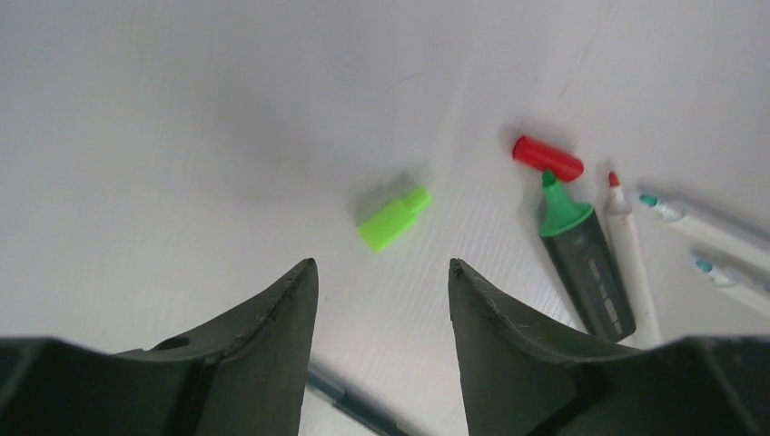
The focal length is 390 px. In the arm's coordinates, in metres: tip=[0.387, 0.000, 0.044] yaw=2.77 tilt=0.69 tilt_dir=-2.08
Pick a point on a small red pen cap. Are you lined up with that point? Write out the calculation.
Small red pen cap: at (536, 153)
Spot straight below the gripper: (376, 247)
Offset right in the picture ≈ 0.072 m
Offset up in the picture ≈ 0.041 m
Picture right, in the arm's axes = (cos(yaw), sin(yaw)) = (cos(2.77), sin(2.77)) = (-0.932, 0.363)
Picture up, in the arm's axes = (-sin(yaw), cos(yaw)) = (-0.363, -0.932)
Move = offset right × picture right + offset up × picture up = 0.072 × (-0.932, 0.363) + 0.041 × (-0.363, -0.932) = (-0.082, -0.012) m
New position = tip + move = (0.387, 0.000) + (-0.082, -0.012) = (0.305, -0.012) m
Length of the move = √((-0.082)² + (-0.012)²) = 0.083 m
Lined up (within 0.02 m)? 0.083 ≥ 0.02, so no
